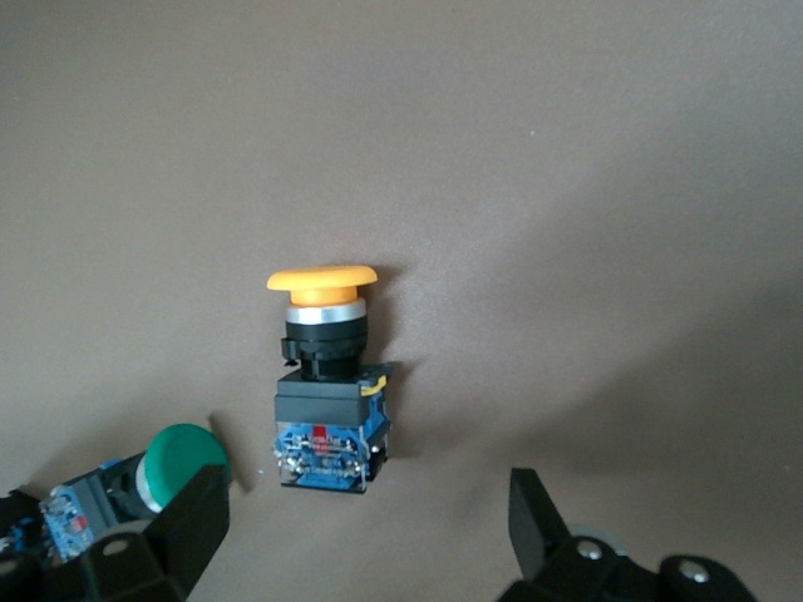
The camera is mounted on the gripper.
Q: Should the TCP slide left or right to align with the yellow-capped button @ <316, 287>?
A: I'd say left.
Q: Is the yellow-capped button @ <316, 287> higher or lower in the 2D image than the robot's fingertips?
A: The yellow-capped button @ <316, 287> is higher in the 2D image.
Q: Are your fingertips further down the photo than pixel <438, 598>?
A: No.
